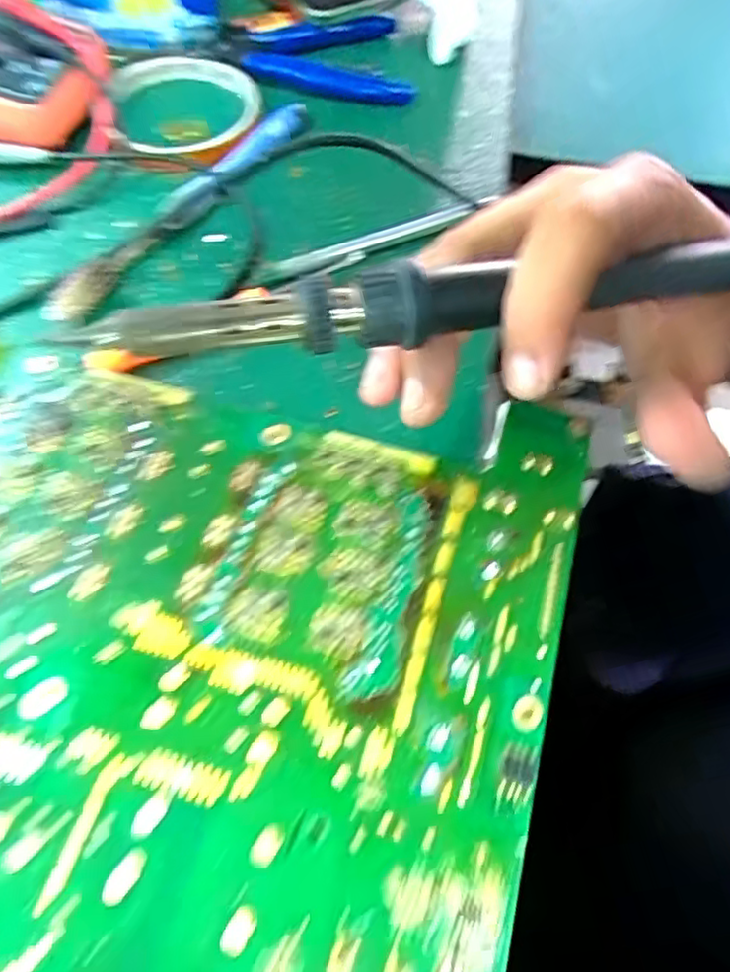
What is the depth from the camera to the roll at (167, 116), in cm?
34.6
